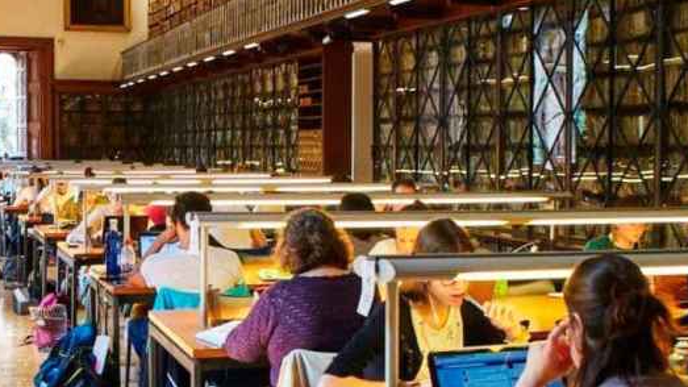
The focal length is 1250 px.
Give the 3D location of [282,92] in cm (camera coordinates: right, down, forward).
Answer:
(-86, -139, 1729)

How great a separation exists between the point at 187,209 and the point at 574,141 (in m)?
4.78

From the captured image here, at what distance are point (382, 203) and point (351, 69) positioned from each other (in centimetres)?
735

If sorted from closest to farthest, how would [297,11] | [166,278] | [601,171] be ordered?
[166,278] < [601,171] < [297,11]

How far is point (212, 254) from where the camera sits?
18.7 feet

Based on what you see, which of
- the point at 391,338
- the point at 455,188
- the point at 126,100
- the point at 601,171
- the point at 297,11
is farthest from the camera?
the point at 126,100

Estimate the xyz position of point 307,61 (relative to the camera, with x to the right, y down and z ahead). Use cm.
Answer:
(-47, -169, 1593)

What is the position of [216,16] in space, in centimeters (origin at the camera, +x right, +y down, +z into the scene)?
(-188, -260, 1833)

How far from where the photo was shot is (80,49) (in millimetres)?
25934

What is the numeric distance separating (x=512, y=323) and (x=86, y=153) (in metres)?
22.6

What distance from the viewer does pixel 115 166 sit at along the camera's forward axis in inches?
604

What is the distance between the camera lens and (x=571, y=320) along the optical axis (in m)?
2.35

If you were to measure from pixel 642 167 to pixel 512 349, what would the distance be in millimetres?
6370

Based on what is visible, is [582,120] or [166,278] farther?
[582,120]

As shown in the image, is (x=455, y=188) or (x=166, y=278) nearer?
(x=166, y=278)

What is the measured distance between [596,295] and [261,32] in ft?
44.9

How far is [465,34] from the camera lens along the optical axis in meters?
11.8

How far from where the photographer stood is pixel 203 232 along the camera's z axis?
459cm

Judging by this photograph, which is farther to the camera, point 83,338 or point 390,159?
point 390,159

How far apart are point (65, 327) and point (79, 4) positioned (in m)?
19.2

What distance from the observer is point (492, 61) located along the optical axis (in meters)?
11.3

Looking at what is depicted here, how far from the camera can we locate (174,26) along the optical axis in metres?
23.7

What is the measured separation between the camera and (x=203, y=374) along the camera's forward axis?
15.1ft
